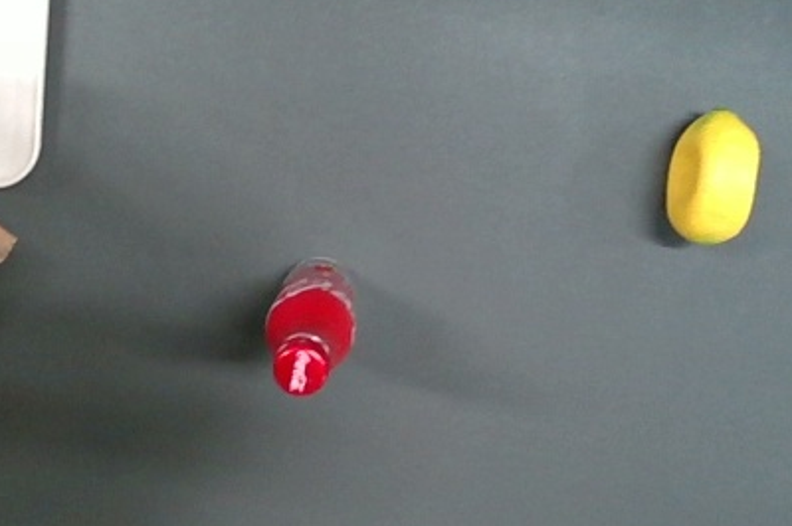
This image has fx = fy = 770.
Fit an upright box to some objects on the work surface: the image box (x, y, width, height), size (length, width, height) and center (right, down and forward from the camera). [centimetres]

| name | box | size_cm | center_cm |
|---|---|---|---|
| red bottle | [265, 259, 91, 136] | [4.7, 4.4, 19.1] | [-5.0, 2.6, 46.0] |
| yellow block | [665, 109, 95, 136] | [8.2, 4.4, 5.3] | [20.2, -5.6, 52.9] |

